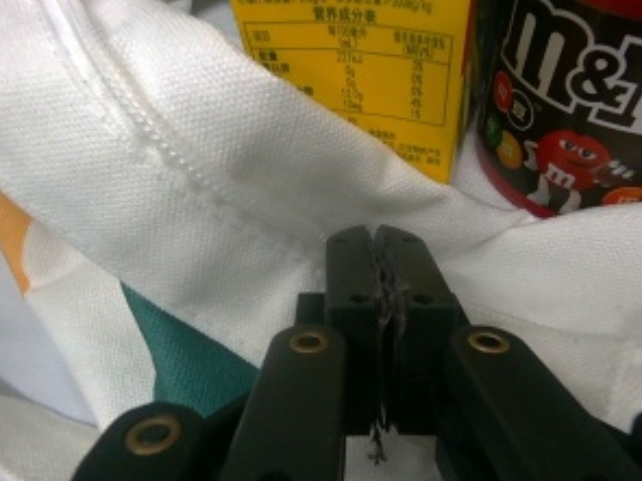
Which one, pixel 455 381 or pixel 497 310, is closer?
pixel 455 381

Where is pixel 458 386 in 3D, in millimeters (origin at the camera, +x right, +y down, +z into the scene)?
(19, 20, 64)

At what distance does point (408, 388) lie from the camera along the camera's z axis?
0.075 m

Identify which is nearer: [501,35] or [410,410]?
[410,410]

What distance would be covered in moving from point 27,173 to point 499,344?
87 mm

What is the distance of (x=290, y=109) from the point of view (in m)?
0.089

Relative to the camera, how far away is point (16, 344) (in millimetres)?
124

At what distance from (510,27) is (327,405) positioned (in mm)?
88

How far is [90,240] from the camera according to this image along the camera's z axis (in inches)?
3.63

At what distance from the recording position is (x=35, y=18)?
0.276 feet

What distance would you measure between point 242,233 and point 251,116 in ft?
0.079

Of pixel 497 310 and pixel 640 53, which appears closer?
pixel 640 53

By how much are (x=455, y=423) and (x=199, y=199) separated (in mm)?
60

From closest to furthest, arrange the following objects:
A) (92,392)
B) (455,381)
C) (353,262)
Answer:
(455,381) < (353,262) < (92,392)

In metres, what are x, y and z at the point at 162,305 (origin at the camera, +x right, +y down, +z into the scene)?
(-0.033, 0.014, 0.100)

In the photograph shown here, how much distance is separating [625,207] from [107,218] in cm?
10.8

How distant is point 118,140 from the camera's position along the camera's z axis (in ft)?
0.276

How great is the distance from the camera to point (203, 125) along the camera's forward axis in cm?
8.7

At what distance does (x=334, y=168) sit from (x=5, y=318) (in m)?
0.101

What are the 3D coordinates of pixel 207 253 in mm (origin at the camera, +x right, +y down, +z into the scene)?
(-23, 3, 97)

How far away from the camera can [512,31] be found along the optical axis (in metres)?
0.100

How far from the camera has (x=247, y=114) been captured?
3.42 inches

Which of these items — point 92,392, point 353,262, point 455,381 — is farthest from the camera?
point 92,392
